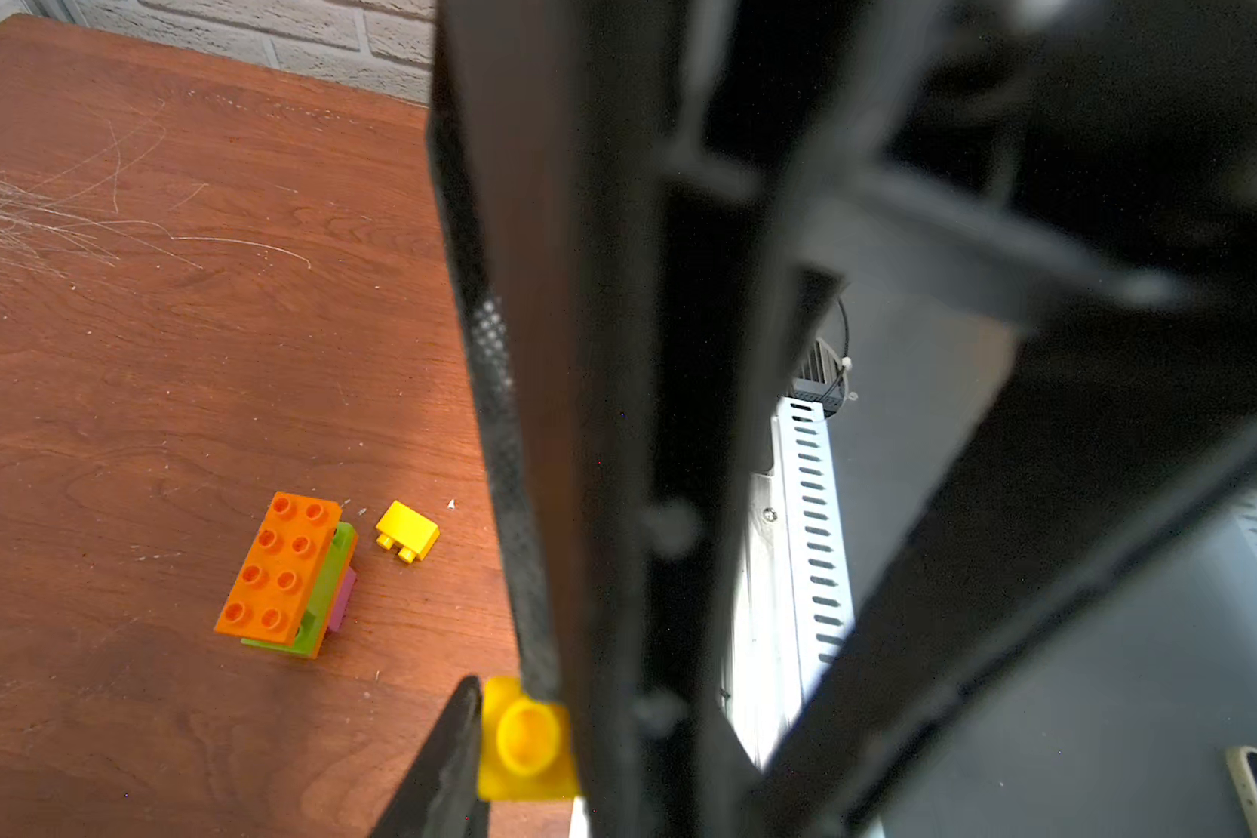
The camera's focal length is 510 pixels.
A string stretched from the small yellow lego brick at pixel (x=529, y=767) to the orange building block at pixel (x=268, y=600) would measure 20.5 centimetres.
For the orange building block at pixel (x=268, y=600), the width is 3.4 centimetres.
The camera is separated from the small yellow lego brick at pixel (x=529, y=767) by 8.3 centimetres.
